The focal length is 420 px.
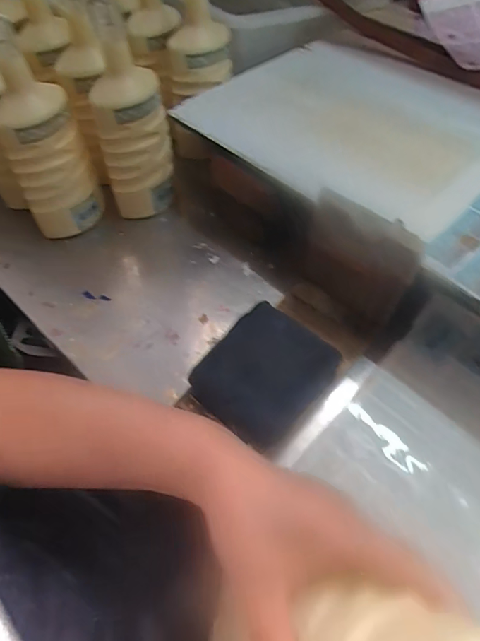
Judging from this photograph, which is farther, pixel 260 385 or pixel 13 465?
pixel 260 385

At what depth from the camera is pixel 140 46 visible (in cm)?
55.1

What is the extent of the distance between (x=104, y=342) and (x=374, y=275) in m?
0.319

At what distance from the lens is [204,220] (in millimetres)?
635

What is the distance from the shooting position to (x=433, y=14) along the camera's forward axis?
68.0 centimetres

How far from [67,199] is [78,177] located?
1.25 inches

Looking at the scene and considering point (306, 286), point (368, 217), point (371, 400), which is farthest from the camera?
point (306, 286)

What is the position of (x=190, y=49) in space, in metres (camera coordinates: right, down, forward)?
(-0.063, -0.348, 0.526)

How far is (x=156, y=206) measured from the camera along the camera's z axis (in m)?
0.593

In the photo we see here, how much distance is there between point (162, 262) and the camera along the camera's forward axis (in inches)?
22.70

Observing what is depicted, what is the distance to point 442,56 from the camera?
602 millimetres

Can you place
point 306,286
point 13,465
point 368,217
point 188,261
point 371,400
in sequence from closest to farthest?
point 13,465
point 368,217
point 371,400
point 306,286
point 188,261

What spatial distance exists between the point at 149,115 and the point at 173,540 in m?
0.495

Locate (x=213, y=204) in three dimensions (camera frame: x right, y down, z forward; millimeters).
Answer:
(-38, -169, 602)

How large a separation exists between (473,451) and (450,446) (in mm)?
22

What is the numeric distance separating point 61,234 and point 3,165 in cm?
10.6

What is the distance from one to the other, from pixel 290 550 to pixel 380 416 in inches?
10.16

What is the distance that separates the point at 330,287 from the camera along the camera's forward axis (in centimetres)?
50.1

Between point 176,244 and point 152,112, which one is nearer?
point 152,112

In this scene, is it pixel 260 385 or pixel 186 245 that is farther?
pixel 186 245

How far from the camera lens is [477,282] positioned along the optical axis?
1.304ft

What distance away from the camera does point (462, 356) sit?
1.575 feet

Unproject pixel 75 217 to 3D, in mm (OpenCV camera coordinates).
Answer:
(-220, -138, 555)
